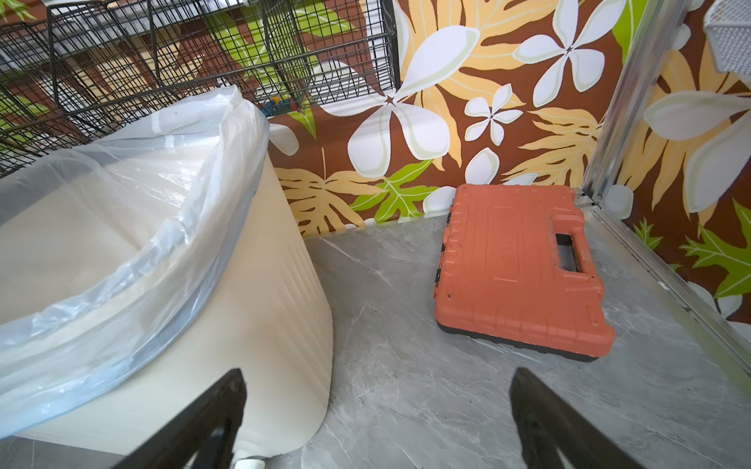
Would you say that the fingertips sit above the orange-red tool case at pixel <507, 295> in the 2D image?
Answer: no
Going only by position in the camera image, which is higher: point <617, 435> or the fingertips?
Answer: the fingertips
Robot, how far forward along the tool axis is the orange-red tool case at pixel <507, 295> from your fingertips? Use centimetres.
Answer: 20.1
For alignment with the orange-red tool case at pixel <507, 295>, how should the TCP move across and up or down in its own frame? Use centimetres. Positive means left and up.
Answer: -16.4, -12.4
